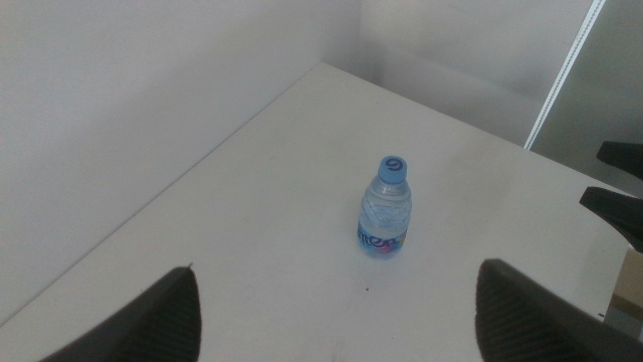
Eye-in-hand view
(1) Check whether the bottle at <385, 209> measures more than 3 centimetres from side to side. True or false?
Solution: true
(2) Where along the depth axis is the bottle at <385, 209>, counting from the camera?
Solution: approximately 54.0 centimetres
